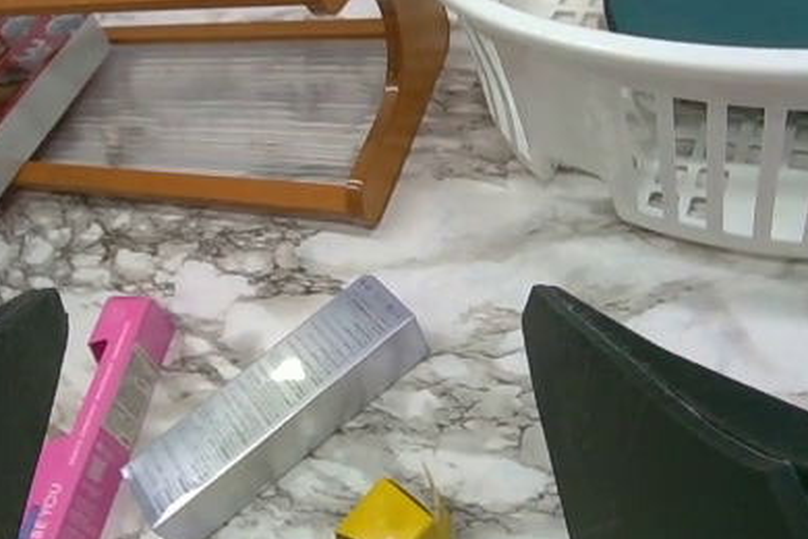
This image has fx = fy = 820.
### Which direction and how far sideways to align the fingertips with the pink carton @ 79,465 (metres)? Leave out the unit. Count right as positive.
-0.123

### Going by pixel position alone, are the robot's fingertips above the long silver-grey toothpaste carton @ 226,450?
yes

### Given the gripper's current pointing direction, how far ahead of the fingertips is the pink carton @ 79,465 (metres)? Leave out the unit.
0.091

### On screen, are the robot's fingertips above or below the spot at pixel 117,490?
above

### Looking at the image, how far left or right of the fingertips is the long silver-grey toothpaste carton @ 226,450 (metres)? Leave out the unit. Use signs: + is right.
-0.041

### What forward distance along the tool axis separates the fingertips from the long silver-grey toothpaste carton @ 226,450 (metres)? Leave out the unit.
0.086

